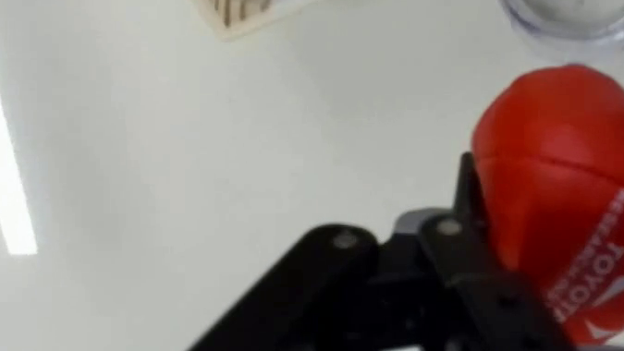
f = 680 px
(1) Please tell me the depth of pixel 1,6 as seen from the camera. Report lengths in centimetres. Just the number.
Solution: 29.0
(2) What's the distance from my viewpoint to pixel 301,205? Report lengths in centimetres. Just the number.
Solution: 34.7
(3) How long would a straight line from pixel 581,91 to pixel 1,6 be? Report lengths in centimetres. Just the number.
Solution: 24.0
